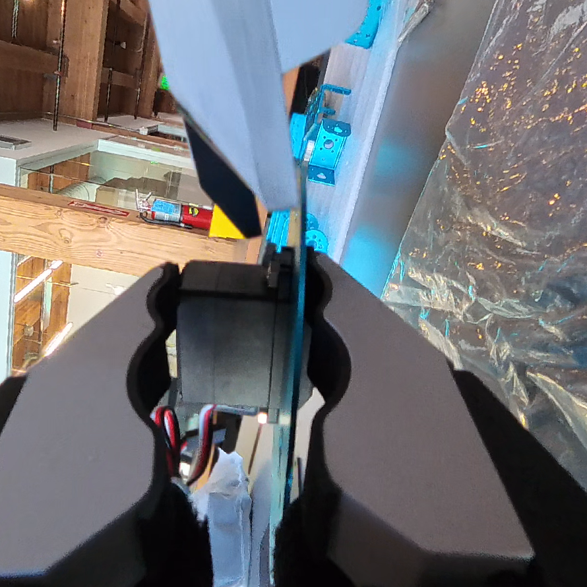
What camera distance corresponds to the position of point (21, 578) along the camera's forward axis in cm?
5.8

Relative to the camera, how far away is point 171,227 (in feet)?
8.804

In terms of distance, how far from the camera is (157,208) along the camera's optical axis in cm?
268.6

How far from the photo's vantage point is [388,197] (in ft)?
1.049

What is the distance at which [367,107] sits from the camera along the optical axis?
393 mm

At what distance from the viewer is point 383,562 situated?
0.067m

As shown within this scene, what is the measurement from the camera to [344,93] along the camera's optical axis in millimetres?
482

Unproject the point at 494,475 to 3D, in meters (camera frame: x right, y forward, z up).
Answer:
(0.028, 0.077, -0.026)

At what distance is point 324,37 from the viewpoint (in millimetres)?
156

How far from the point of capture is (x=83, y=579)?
61mm
